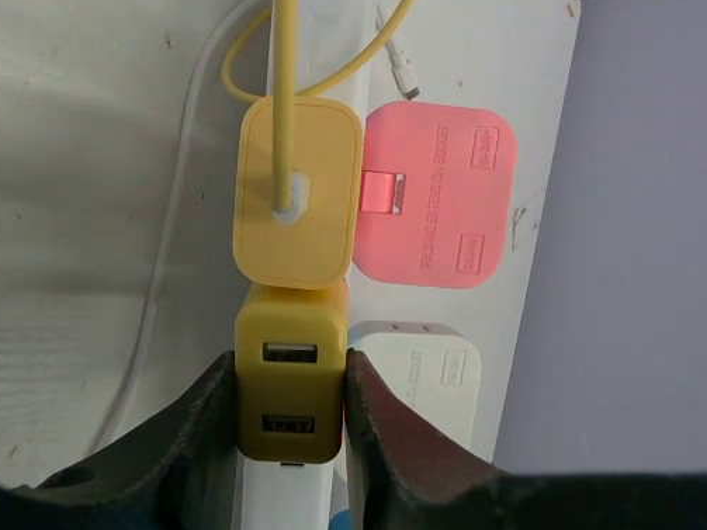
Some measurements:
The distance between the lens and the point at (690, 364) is 23.4 inches.
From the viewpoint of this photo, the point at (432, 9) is 12.8 inches away.
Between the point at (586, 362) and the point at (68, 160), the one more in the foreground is the point at (68, 160).
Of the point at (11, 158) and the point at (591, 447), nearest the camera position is the point at (11, 158).
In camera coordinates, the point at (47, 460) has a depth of 6.6 inches.
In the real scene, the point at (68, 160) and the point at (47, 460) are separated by 3.7 inches, point to point.
